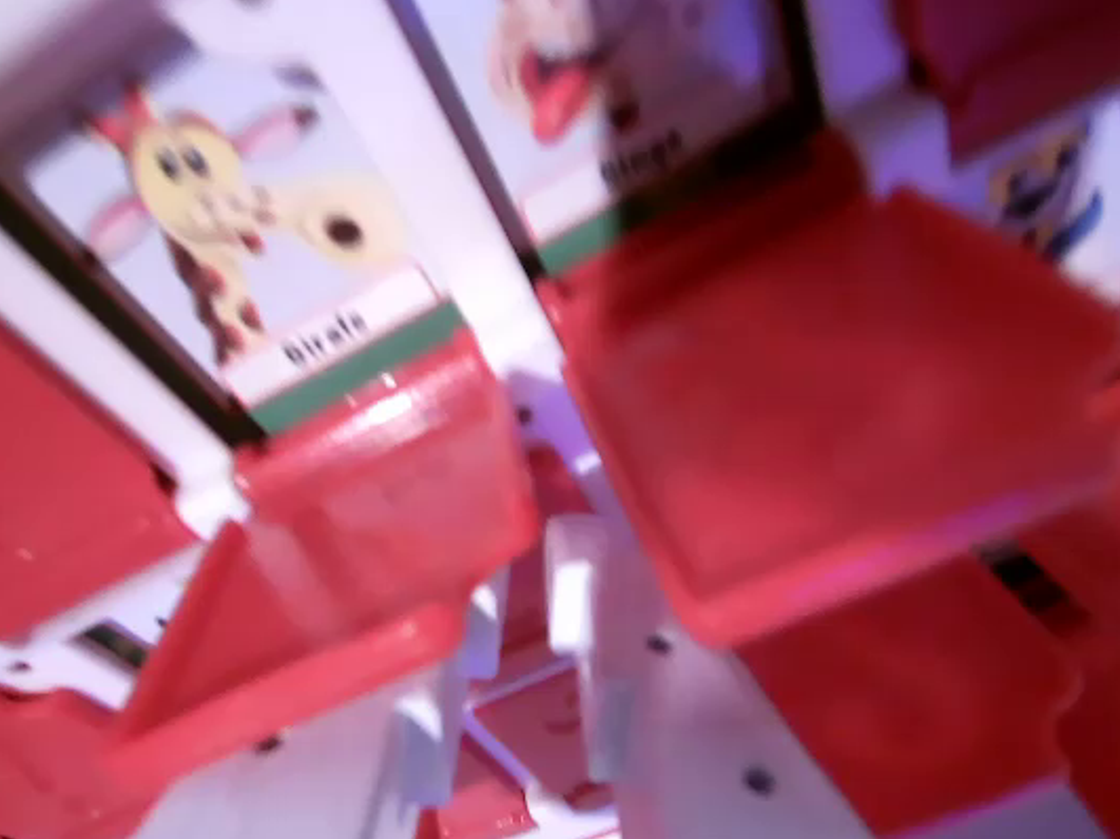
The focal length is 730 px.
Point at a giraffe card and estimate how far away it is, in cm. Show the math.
Location: (211, 182)
Opposite edges: (132, 302), (352, 128)
Apparent size = √((352 − 132)² + (302 − 128)²) = 280 px
Physical size ≈ 2.4 cm
Depth = focal length × physical size ÷ apparent size = 730 × 2.4 ÷ 280 = 6.3 cm
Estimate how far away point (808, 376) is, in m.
0.05
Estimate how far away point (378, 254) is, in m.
0.06
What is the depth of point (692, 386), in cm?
5.1
